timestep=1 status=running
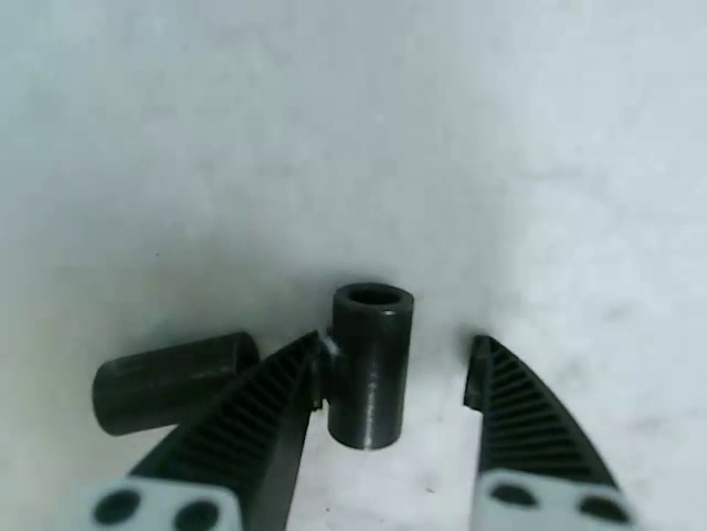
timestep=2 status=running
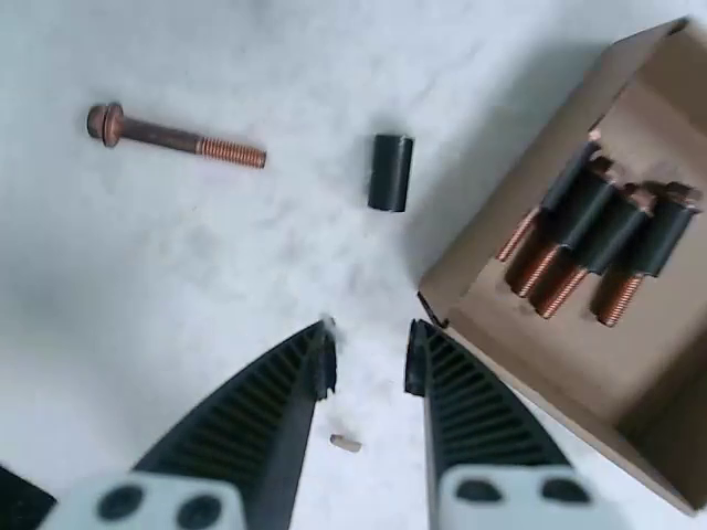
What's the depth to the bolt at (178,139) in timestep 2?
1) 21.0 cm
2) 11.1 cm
1
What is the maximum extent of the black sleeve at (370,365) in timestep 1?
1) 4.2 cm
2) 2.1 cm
1
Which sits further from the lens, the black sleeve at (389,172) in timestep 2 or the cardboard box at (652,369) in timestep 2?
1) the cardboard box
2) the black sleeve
1
